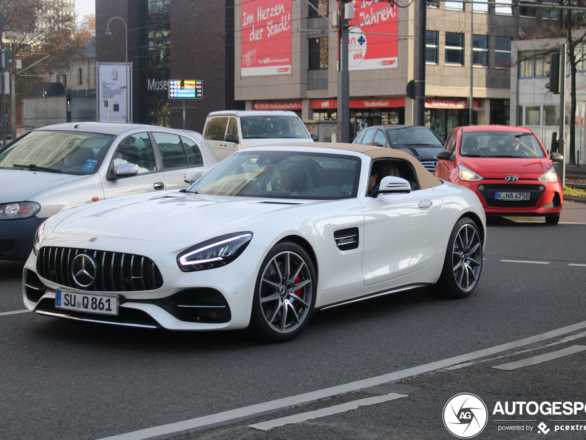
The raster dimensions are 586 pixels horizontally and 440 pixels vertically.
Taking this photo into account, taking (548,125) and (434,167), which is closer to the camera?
(434,167)

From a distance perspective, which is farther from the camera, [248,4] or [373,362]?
[248,4]

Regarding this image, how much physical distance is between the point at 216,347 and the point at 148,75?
2863 inches

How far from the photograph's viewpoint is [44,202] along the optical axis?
7452mm

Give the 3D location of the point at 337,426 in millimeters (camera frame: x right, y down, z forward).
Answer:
(212, 986, 3631)

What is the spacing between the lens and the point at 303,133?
19.3m

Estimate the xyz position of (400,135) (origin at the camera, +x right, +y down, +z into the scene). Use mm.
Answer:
(2942, -2319, 20761)

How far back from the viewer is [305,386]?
429 centimetres

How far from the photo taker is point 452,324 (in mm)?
6020

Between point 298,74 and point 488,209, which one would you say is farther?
point 298,74

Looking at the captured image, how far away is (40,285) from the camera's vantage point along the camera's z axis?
5261 mm

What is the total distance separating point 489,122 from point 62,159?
49.4 m

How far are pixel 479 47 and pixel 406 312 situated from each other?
49.5m

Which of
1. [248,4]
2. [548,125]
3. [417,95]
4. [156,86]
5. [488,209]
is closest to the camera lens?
[488,209]

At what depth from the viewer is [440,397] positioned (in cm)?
412

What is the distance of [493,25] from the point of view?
53235mm

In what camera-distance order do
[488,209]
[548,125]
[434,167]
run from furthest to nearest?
[548,125] → [434,167] → [488,209]

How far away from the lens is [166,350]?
16.4 feet

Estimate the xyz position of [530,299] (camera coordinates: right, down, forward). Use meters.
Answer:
(2.20, 0.73, 7.05)

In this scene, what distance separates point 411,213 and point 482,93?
4927cm

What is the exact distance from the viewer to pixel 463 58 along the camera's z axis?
2057 inches

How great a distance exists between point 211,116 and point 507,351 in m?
17.1

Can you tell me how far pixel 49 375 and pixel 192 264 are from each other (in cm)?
107
